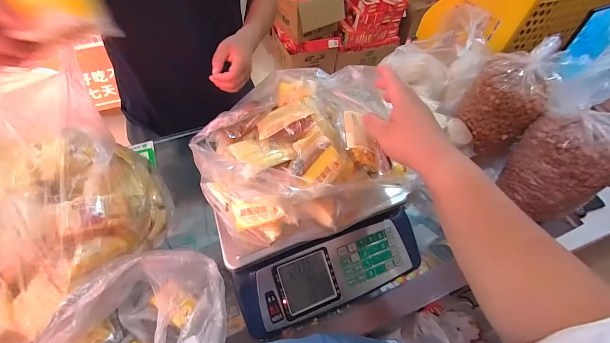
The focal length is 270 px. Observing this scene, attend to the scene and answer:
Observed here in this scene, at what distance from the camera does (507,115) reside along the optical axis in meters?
0.552

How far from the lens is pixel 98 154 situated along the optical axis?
1.580ft

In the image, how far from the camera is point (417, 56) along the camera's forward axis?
0.695 metres

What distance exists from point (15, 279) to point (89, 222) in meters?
0.105

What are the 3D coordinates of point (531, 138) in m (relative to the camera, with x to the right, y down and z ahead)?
(0.440, -0.065, 0.529)

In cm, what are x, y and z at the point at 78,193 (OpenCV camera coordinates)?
(-35.9, 3.5, 43.3)

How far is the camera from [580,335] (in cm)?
21.9

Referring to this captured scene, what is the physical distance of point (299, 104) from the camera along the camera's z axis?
447 millimetres

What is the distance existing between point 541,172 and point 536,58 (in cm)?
22.0

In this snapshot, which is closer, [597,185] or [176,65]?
[597,185]

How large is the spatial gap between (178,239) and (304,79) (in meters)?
0.652

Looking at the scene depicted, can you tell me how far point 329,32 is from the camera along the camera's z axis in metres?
1.996

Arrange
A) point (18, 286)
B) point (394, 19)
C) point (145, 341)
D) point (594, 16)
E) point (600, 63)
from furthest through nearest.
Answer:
1. point (394, 19)
2. point (600, 63)
3. point (594, 16)
4. point (145, 341)
5. point (18, 286)

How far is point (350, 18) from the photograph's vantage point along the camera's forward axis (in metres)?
1.980

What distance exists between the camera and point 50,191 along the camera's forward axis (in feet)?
1.355

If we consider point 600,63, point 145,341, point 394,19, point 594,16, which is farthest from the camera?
point 394,19

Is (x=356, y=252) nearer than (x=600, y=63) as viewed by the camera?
Yes

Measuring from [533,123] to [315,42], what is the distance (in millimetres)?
1704

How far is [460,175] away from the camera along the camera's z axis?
28.9 cm

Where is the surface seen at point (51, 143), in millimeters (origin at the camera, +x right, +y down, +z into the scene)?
(-422, -47, 454)

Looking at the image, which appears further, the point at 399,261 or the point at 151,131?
the point at 151,131

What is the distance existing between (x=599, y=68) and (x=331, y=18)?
1.494 metres

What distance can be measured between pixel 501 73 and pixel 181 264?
2.251 feet
